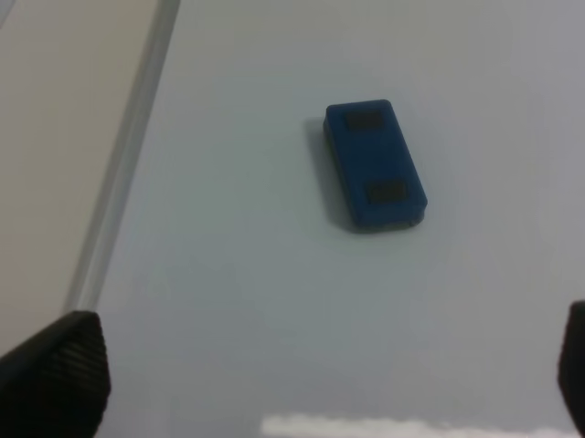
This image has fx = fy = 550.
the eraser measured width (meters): 0.058
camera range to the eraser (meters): 0.431
